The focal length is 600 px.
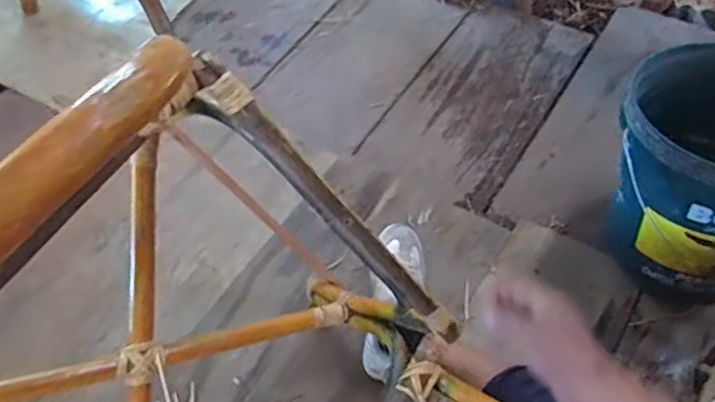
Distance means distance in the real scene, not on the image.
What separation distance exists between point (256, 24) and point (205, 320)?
2.626 feet

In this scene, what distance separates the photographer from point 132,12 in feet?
5.594

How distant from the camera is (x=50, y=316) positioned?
1187 mm

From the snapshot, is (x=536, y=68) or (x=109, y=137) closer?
(x=109, y=137)

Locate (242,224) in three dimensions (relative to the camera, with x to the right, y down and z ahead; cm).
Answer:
(-21.9, 4.8, 119.1)

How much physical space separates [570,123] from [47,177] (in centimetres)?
115.8

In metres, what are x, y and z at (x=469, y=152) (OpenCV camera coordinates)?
(0.241, -0.103, 1.252)

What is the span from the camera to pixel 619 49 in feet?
4.495

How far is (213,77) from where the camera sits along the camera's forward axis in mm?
594

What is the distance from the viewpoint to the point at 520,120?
1.268 metres

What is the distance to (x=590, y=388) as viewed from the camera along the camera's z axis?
0.421 metres

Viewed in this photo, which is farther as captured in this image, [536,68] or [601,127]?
[536,68]

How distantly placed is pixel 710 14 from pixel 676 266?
1046mm

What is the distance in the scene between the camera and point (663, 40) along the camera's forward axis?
4.491 feet

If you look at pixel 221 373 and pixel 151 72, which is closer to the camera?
pixel 151 72

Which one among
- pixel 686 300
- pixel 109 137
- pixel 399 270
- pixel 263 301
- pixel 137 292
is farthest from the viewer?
pixel 263 301

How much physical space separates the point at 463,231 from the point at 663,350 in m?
0.394

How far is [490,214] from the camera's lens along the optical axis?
3.871ft

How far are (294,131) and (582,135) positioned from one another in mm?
612

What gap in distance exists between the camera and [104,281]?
113.4cm

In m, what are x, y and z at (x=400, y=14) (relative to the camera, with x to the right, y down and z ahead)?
(0.113, -0.464, 1.495)

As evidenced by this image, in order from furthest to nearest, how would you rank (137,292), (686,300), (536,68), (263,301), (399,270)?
(536,68)
(263,301)
(686,300)
(137,292)
(399,270)

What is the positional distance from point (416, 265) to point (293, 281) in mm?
289
